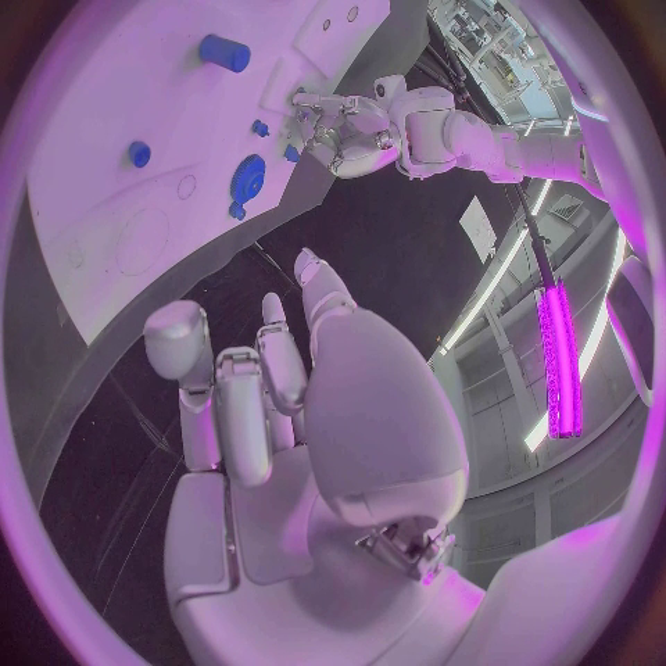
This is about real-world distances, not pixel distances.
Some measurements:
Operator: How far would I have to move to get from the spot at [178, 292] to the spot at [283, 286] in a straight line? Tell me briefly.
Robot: Roughly 86.1 cm.
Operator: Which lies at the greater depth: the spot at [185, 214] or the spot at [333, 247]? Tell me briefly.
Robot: the spot at [333, 247]
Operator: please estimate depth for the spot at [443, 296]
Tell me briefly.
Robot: Estimated at 103.1 cm.
